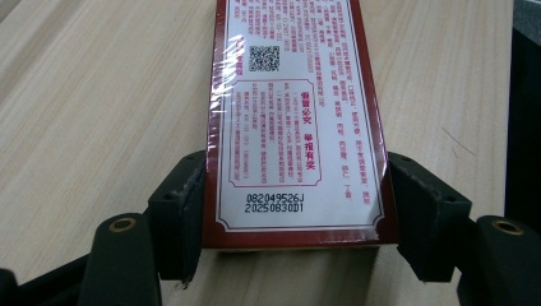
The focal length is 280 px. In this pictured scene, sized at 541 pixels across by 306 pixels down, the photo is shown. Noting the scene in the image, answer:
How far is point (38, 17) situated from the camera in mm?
140

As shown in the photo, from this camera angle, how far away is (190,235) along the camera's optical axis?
0.234ft

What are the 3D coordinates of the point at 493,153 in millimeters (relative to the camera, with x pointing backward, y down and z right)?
(-116, 0, 94)

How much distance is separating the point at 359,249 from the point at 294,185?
0.143 ft

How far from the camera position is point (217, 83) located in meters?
0.094

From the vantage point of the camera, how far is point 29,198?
0.361 ft

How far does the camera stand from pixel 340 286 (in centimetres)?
10.0

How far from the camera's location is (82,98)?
125 millimetres

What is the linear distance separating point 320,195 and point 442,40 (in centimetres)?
11.2

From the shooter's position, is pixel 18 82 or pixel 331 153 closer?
pixel 331 153

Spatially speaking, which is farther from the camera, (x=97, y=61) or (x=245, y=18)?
(x=97, y=61)

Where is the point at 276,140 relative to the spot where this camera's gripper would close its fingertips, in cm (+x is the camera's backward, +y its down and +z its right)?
(2.7, -1.1, -0.8)

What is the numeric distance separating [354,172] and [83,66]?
0.132 metres

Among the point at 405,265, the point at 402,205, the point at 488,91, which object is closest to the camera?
the point at 402,205

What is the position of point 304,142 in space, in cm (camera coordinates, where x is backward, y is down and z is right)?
(-8.6, -0.3, 1.0)

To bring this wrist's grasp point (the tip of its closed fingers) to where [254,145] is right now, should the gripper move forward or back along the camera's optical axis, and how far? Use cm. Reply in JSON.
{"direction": "back", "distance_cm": 2.7}

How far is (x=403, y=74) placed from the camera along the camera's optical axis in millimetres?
129

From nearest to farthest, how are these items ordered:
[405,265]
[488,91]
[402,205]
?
1. [402,205]
2. [405,265]
3. [488,91]

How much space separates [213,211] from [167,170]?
4.4 cm

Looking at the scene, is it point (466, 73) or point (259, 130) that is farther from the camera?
point (466, 73)

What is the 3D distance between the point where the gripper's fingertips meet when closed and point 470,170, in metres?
0.073

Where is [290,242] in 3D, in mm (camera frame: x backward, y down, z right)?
(-77, 25, 5)

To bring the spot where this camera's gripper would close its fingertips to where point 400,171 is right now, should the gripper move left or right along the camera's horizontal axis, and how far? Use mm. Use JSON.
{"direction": "right", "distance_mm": 28}

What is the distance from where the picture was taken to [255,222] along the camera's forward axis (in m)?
0.079

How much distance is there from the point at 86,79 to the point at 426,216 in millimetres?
147

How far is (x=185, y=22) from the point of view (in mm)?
139

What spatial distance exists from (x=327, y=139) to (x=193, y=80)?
73 mm
